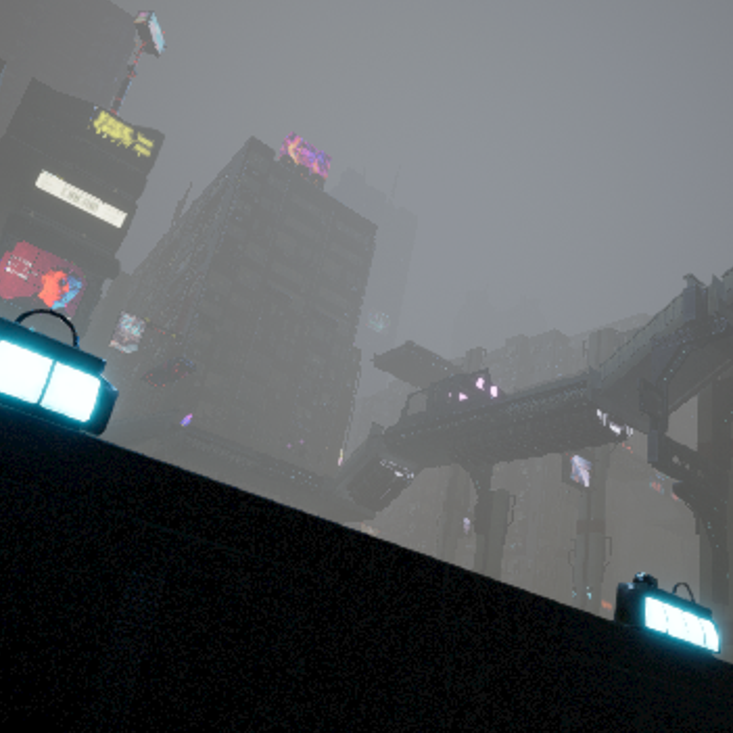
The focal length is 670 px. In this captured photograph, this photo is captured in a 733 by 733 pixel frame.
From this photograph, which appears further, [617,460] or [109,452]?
[617,460]

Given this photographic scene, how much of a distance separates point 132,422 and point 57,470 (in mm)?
45595

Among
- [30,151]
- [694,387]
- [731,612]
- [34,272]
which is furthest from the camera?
[30,151]

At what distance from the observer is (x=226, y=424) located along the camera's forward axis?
5984cm

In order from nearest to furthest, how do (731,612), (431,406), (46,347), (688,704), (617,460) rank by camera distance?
(46,347)
(688,704)
(731,612)
(431,406)
(617,460)

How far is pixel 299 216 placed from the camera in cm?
7323

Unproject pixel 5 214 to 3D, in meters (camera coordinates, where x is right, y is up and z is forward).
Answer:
(-33.83, 14.14, 61.15)

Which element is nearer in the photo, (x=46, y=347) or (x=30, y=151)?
(x=46, y=347)

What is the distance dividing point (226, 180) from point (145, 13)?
17.4 meters

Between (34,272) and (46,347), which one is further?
(34,272)

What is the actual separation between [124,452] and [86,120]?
216 ft

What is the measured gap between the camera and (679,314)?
34.0m

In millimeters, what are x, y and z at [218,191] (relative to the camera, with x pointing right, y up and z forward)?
(-16376, 19001, 72859)

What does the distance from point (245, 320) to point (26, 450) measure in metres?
63.5

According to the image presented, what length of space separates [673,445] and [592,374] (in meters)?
5.89

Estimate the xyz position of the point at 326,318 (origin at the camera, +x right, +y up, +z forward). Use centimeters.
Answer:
(-434, 488, 6956)

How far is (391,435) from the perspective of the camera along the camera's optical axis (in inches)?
1920

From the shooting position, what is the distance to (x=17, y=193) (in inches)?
2247

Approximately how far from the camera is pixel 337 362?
7118 cm

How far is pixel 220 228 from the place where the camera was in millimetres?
65154

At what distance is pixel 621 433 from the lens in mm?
37346

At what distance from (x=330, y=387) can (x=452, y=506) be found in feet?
56.3

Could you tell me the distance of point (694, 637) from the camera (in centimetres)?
605
